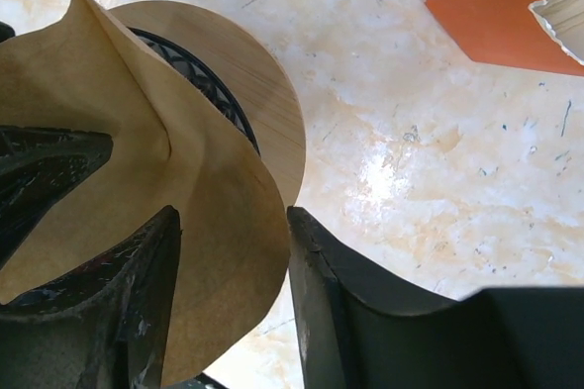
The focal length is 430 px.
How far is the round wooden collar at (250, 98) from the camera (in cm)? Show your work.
Real size: about 8.4 cm
Opposite edges: (161, 0), (305, 159)
Size in pixels = sqrt((305 - 161)^2 + (159 - 0)^2) = 215 px
Depth = focal length * real size / size in pixels = 430 * 8.4 / 215 = 16.8 cm
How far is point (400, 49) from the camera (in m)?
0.292
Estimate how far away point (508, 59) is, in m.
0.229
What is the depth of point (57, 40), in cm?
11.3
